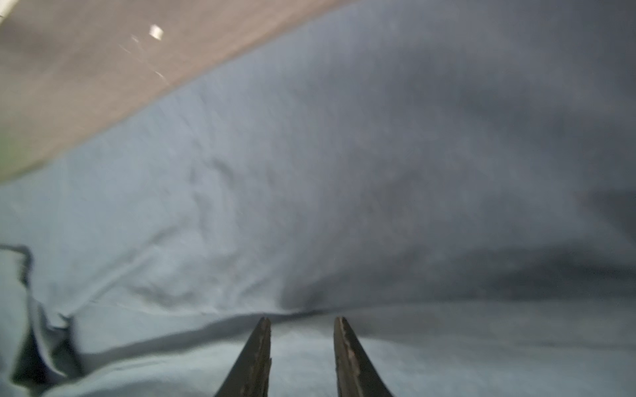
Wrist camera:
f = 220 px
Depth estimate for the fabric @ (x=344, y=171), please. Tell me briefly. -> Approximately 100 mm.
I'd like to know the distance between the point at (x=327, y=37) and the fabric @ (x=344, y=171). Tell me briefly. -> That's roughly 58 mm.
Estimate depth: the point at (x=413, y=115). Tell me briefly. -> I'd say 89 mm.
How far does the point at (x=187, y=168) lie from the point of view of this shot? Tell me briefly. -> 130 mm, roughly.
